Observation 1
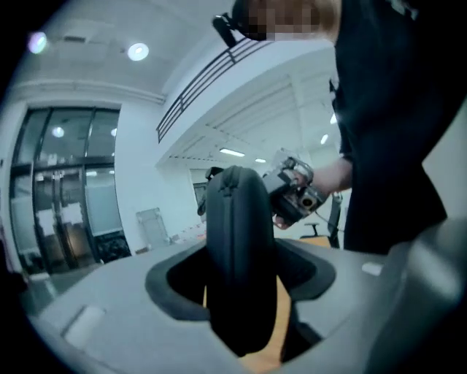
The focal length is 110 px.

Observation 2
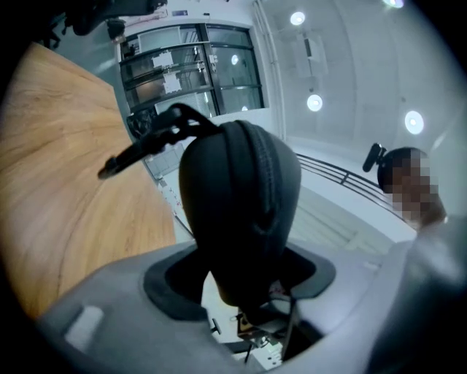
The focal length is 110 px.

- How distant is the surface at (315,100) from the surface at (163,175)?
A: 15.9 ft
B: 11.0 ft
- A
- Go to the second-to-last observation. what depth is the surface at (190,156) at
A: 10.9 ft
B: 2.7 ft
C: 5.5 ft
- A
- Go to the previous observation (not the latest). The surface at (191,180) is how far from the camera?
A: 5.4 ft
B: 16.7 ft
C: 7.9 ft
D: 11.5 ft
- D
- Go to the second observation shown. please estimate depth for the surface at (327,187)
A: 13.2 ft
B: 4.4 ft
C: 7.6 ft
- B
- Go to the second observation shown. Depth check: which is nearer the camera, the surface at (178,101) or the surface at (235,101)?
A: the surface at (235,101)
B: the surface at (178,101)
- B
